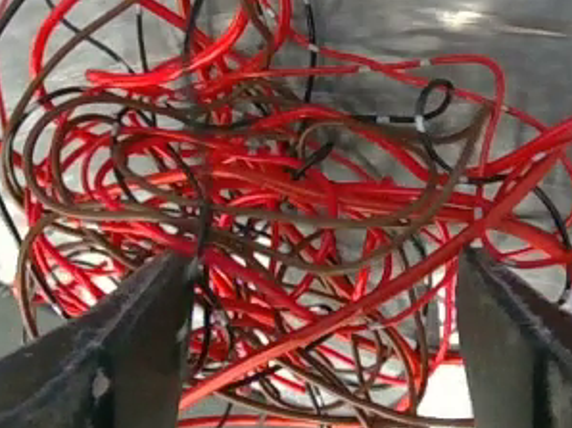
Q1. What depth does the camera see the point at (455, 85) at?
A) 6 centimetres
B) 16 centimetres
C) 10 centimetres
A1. B

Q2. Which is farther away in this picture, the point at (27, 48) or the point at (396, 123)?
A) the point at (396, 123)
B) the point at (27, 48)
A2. B

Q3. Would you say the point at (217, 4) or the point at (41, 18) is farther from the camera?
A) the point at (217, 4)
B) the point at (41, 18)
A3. B

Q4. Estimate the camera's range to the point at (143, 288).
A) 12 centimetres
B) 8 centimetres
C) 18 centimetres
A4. A

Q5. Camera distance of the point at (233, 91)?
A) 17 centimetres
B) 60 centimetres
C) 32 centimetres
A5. A

